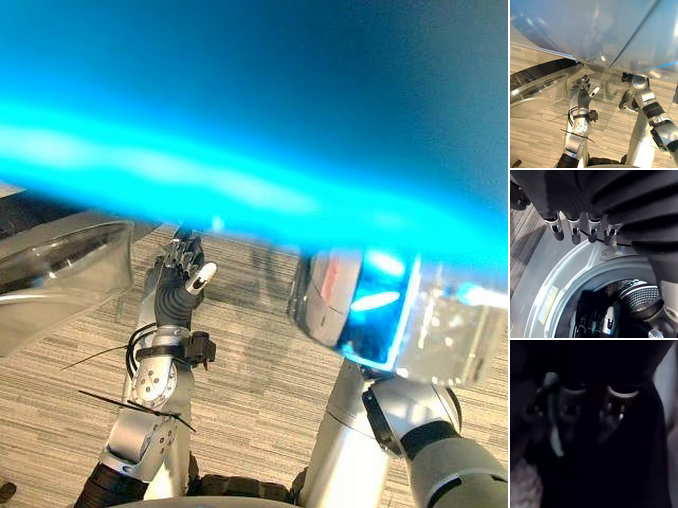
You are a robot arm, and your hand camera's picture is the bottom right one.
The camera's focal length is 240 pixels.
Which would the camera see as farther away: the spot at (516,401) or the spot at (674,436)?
the spot at (674,436)

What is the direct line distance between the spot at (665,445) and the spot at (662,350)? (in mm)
61mm

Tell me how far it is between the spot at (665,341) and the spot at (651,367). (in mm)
10mm

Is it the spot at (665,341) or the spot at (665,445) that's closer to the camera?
the spot at (665,341)

